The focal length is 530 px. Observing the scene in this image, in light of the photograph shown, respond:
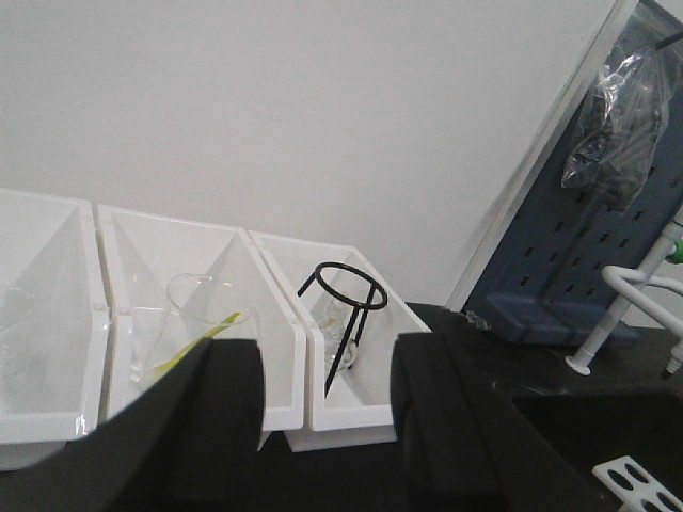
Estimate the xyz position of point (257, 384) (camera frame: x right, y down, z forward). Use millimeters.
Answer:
(-14, 29, 101)

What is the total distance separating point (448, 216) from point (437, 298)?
156 millimetres

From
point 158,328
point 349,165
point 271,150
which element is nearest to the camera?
point 158,328

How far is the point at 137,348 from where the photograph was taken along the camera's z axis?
48.2 centimetres

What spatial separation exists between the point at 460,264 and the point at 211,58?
21.19 inches

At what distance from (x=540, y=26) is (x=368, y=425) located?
0.595 meters

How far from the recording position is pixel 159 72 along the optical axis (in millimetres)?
543

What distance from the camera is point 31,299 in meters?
0.435

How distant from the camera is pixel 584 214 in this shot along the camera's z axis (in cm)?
89.3

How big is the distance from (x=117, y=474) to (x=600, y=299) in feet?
3.648

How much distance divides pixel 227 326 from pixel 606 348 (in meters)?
0.821

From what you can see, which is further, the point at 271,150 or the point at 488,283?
the point at 488,283

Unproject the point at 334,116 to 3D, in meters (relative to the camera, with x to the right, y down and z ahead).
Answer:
(0.005, -0.148, 0.663)

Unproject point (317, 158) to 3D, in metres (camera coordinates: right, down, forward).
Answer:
(-0.017, -0.098, 0.683)

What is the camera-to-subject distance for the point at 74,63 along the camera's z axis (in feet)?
1.660

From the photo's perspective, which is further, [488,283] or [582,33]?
[488,283]

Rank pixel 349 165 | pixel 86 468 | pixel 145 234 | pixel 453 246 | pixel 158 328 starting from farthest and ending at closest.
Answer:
pixel 453 246
pixel 349 165
pixel 145 234
pixel 158 328
pixel 86 468

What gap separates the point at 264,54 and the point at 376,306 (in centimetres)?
30.2

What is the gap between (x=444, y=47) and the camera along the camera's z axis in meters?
0.685

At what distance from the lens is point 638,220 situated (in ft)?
3.145

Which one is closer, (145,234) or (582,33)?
(145,234)

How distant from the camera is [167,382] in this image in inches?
3.67

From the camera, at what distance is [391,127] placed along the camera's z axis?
0.712 m
